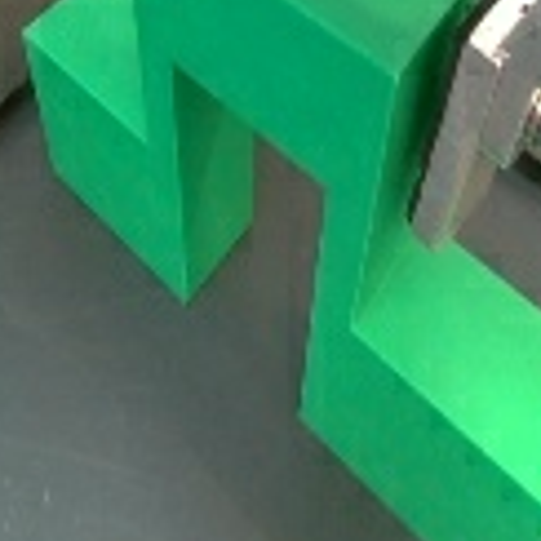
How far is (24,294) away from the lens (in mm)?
203

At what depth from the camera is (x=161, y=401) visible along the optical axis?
0.19 metres

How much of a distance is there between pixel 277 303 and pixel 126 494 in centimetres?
5.9

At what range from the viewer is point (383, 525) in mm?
180

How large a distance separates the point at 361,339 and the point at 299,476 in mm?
46

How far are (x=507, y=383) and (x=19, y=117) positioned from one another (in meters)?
0.17

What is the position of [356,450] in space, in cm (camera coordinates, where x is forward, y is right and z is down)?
(17.7, 2.1, 3.3)

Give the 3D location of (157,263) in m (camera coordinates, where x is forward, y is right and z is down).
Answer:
(0.203, -0.033, -0.002)

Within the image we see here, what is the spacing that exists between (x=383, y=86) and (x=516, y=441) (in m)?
0.07

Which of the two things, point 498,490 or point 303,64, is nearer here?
point 303,64

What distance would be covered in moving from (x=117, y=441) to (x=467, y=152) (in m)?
0.11

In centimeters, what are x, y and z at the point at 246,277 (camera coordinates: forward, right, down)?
(20.9, -0.7, 0.1)

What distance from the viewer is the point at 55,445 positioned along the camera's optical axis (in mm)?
183

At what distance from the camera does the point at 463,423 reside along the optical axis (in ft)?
0.47

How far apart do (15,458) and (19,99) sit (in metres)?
0.10

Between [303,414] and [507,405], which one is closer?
[507,405]

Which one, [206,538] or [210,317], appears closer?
[206,538]

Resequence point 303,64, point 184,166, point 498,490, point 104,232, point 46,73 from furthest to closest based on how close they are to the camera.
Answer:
1. point 104,232
2. point 46,73
3. point 184,166
4. point 498,490
5. point 303,64

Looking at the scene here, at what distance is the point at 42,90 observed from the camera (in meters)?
0.20

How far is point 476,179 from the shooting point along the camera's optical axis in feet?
0.42

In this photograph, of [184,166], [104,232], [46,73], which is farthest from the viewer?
[104,232]

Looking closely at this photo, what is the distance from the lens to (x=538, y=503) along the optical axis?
0.14m

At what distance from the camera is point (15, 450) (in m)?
0.18
